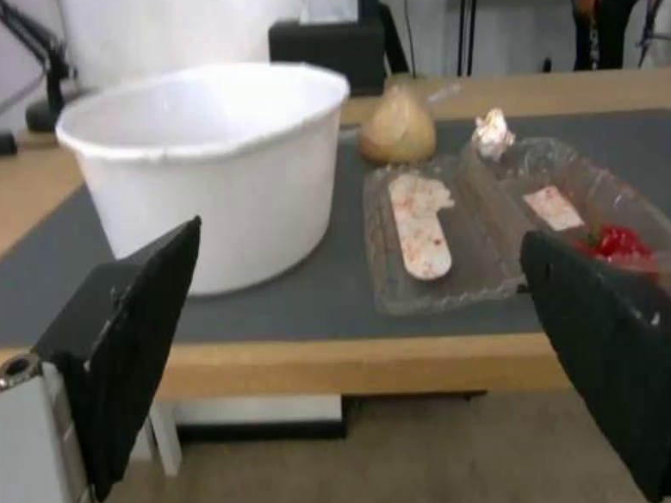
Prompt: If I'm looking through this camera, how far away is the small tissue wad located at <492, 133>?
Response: approximately 47.6 cm

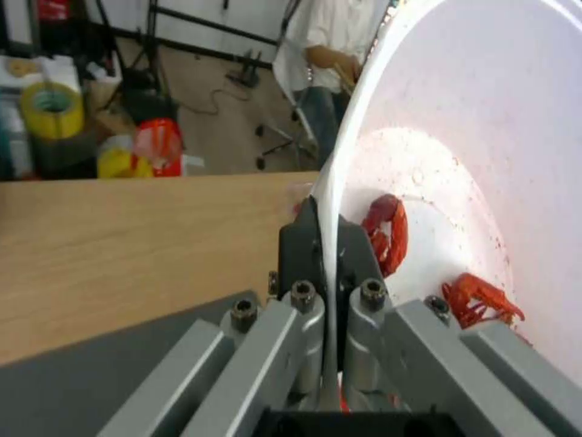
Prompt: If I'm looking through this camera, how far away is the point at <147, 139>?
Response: approximately 144.1 cm

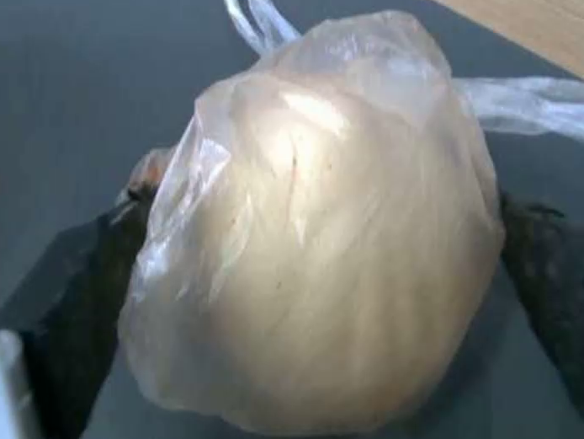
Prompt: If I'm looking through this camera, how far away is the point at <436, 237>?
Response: approximately 9.1 cm

